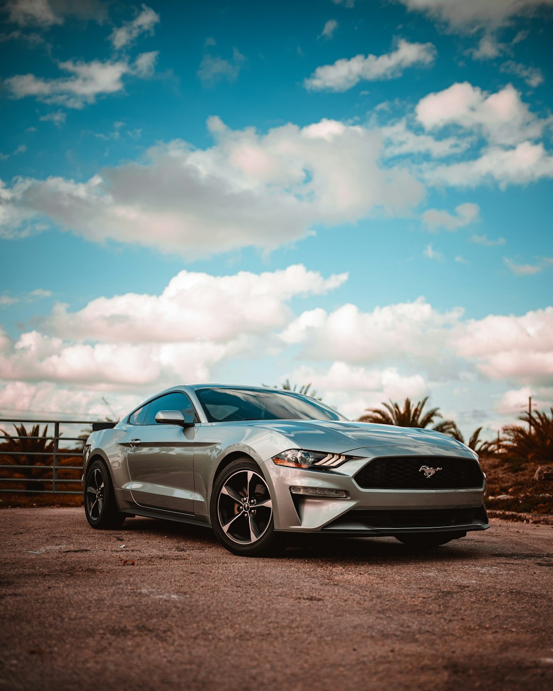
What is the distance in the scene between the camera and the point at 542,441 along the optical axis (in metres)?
14.3

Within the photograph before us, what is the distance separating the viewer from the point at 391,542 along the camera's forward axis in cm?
658

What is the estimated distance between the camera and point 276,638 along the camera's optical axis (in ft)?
9.75

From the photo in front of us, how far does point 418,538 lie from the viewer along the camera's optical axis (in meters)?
6.09

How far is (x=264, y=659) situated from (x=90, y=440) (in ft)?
18.6

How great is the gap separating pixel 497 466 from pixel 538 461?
0.81 meters

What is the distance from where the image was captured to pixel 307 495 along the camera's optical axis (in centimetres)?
492

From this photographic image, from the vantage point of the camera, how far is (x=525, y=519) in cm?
925

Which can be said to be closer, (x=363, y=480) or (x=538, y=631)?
(x=538, y=631)

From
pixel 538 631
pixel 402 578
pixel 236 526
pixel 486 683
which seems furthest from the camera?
pixel 236 526

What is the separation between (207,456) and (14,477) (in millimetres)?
10491

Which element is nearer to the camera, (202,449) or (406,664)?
(406,664)

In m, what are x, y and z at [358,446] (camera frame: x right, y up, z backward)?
(0.60, -0.74, -5.09)

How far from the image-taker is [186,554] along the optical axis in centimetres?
540

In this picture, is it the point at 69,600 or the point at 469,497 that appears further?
the point at 469,497

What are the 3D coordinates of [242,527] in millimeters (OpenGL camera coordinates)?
(-265, -1420, -5375)

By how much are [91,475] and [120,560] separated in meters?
2.84

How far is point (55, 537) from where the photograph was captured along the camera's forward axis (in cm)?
638

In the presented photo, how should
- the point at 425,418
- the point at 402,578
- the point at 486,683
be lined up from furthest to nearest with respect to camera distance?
the point at 425,418, the point at 402,578, the point at 486,683

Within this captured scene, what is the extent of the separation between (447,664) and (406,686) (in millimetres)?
311

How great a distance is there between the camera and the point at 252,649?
281 centimetres

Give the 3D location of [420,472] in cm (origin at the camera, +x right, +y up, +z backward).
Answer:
(108, -95, -517)

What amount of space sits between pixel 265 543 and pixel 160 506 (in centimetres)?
159
